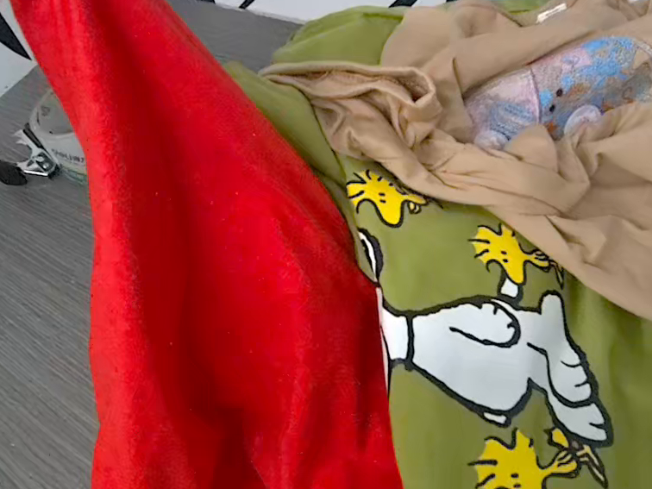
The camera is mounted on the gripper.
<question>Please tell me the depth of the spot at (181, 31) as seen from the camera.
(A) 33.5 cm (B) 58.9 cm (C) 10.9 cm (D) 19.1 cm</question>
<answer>D</answer>
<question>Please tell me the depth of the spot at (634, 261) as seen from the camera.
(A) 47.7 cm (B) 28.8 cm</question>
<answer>B</answer>
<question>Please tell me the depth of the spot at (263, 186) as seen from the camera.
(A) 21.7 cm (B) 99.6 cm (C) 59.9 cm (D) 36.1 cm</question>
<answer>A</answer>
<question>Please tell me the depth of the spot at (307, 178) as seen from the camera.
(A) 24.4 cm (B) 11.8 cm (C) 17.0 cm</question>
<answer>A</answer>
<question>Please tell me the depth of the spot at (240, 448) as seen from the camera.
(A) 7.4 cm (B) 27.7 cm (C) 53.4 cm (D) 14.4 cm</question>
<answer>B</answer>
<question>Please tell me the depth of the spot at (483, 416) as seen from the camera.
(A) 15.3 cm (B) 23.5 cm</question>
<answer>B</answer>
